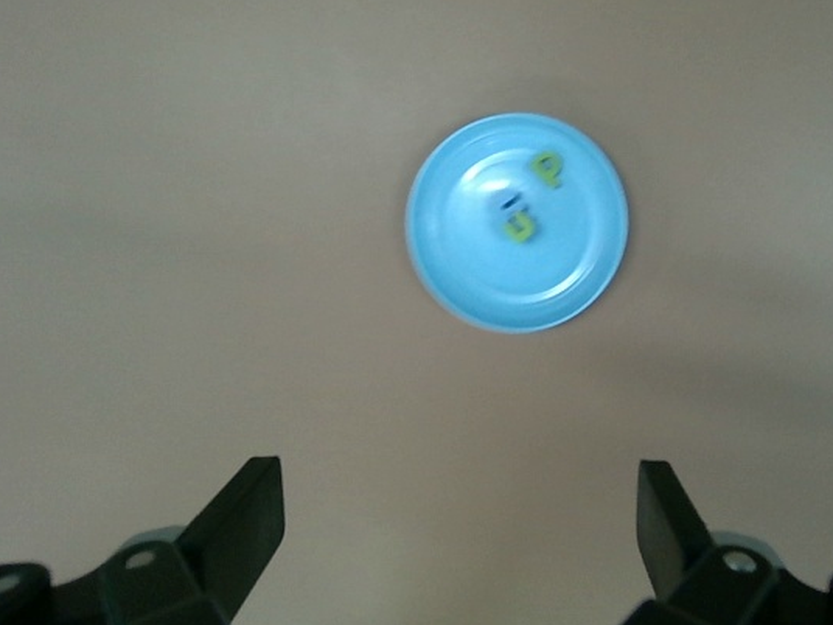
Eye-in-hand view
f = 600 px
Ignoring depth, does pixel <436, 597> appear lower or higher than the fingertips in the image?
lower
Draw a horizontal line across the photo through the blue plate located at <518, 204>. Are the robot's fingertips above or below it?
below
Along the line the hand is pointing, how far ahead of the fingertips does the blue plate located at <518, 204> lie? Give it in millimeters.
roughly 404 mm
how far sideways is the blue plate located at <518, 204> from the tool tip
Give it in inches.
1.1 in to the right
